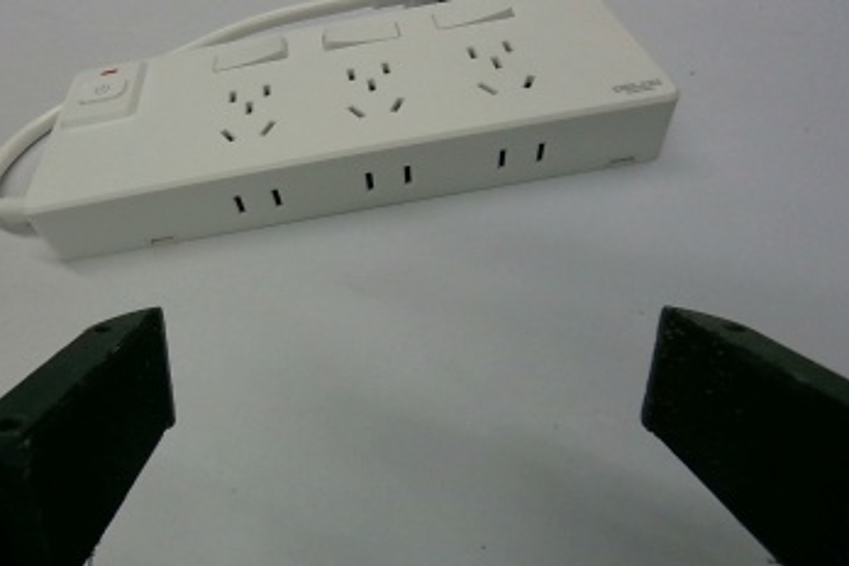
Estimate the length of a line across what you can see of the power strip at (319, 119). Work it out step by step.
True size ≈ 21.0 cm
Endpoints: (37, 168), (652, 62)
Size in pixels = √((652 − 37)² + (168 − 62)²) = 624 px
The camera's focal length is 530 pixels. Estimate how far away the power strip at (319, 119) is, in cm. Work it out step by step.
Depth = focal length × true size ÷ size in pixels = 530 × 21.0 ÷ 624 = 17.8 cm
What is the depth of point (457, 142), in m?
0.166
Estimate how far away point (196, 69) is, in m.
0.207
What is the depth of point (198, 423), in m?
0.143
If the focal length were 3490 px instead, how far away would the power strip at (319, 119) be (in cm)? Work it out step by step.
Depth = focal length × true size ÷ size in pixels = 3490 × 21.0 ÷ 624 = 117.5 cm
